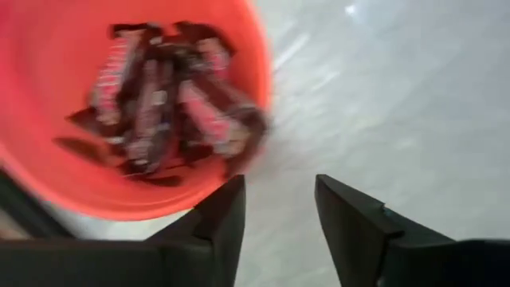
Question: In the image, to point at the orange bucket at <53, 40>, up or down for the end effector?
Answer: up

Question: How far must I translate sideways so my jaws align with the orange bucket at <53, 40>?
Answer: left by 5.3 inches

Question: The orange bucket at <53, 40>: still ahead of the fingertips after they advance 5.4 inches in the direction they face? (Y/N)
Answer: N

